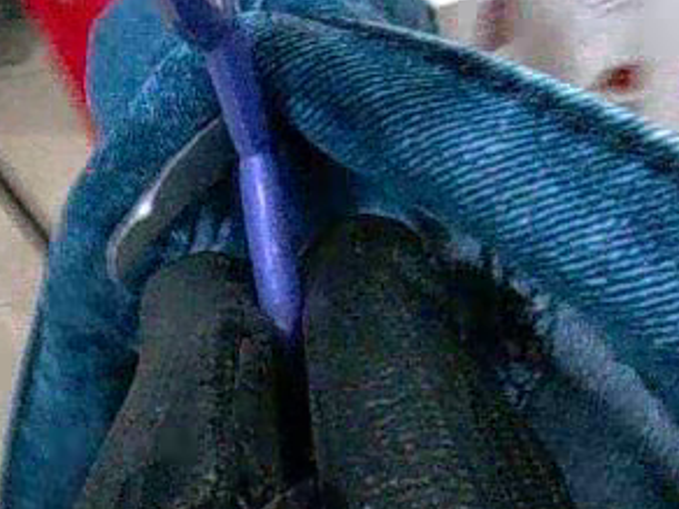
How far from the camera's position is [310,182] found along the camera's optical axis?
9.9 centimetres

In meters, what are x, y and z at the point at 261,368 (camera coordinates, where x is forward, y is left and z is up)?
(0.076, 0.006, -0.009)

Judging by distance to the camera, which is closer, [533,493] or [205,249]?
[533,493]

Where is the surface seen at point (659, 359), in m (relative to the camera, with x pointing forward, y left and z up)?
(0.081, -0.026, -0.008)

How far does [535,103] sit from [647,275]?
0.017m

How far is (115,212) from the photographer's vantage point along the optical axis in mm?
107

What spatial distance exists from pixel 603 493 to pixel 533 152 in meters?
0.032

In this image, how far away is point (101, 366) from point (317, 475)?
0.058m

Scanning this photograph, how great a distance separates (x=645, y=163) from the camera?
7.9 cm

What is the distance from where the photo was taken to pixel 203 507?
6.1cm

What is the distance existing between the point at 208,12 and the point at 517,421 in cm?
4.1

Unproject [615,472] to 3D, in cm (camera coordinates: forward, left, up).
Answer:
(8.9, -2.4, -1.9)

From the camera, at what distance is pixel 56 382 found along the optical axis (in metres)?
0.121

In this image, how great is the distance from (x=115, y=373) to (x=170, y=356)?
47mm

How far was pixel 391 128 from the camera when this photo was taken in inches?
3.50

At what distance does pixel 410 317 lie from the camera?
0.073 m

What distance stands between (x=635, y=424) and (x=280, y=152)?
42mm

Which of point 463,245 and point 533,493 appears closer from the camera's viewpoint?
point 533,493

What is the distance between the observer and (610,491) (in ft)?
0.294

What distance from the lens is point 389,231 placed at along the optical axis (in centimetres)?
8.8
